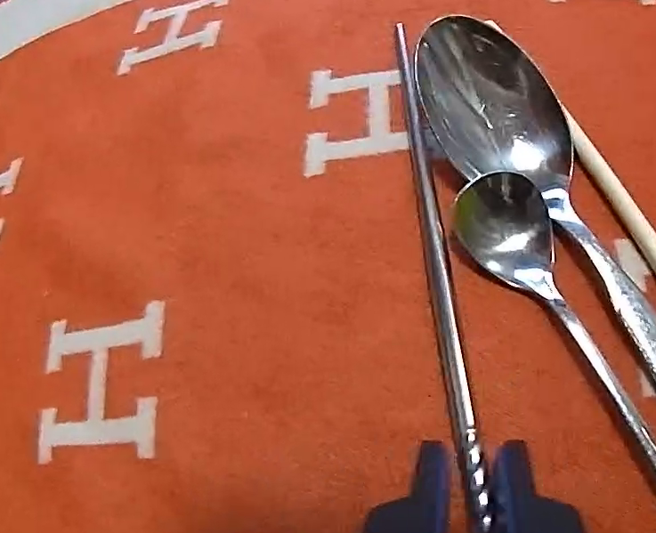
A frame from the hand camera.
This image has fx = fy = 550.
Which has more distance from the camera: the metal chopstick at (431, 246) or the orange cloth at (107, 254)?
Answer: The orange cloth
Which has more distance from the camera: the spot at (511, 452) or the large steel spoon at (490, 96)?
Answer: The large steel spoon at (490, 96)
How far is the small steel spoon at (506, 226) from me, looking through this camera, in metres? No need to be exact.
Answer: Roughly 0.13 m
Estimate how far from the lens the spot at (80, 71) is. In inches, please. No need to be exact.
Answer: Roughly 9 in
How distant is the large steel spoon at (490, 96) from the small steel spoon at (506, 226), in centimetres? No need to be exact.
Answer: Roughly 4 cm
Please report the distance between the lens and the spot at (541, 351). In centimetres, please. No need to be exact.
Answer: Roughly 13 cm
